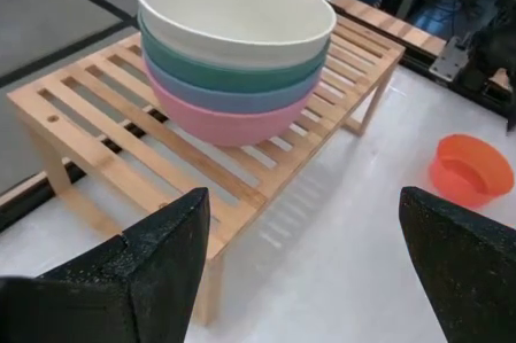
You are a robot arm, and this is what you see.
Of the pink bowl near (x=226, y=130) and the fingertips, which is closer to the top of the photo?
The pink bowl near (x=226, y=130)
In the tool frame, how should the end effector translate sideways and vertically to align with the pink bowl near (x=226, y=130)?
Left 46 mm; down 35 mm
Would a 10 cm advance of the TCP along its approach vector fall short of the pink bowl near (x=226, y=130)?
Yes
